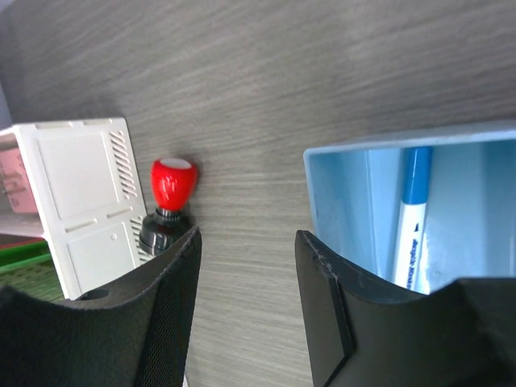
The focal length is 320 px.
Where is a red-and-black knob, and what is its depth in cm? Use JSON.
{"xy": [173, 184], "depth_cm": 23.8}
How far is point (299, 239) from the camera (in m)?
0.134
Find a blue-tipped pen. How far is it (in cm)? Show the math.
Position in the image: (415, 213)
Edges: (399, 216), (424, 218)
Size in pixels = √((424 - 399)² + (218 - 216)²) = 25 px
Real size ≈ 1.3 cm
Distance = focal length × real size / size in pixels = 320 × 1.3 / 25 = 16.6 cm
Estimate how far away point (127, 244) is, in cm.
29.0
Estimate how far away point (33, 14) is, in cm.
32.1
